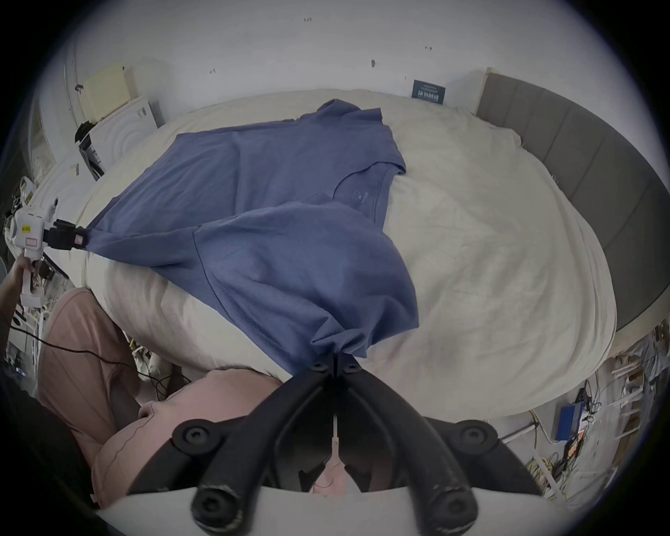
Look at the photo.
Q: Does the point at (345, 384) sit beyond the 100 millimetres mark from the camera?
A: no
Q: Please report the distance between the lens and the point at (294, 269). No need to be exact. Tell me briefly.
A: It's about 162 millimetres away.
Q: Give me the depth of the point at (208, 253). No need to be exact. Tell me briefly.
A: 178 millimetres, roughly.
